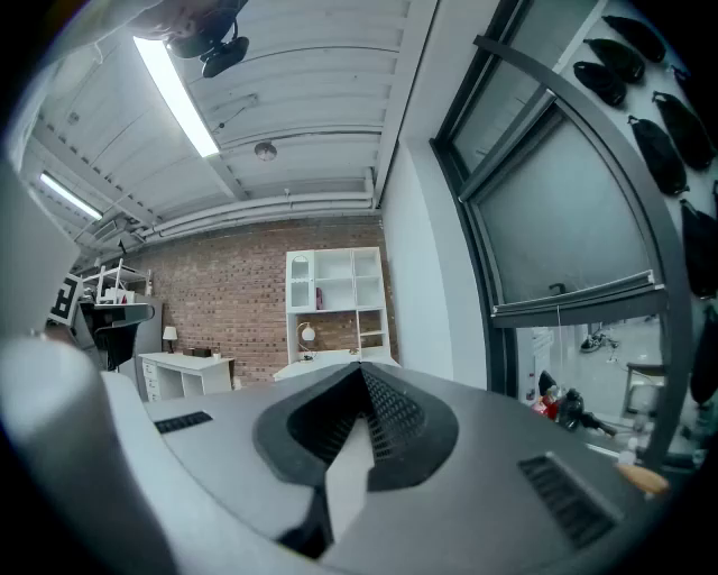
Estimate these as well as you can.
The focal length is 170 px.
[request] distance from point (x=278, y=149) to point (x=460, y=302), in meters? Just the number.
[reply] 2.23
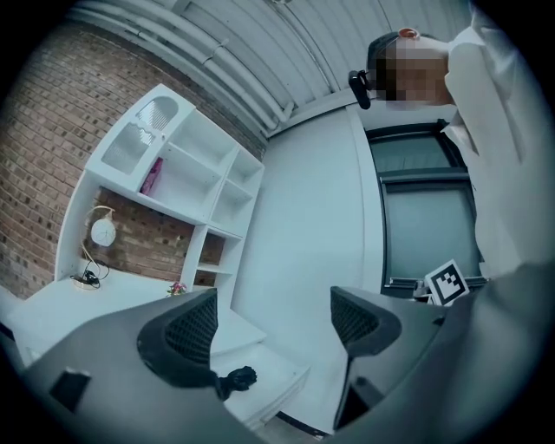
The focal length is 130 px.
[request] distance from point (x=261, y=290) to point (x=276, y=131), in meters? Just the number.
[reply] 1.64
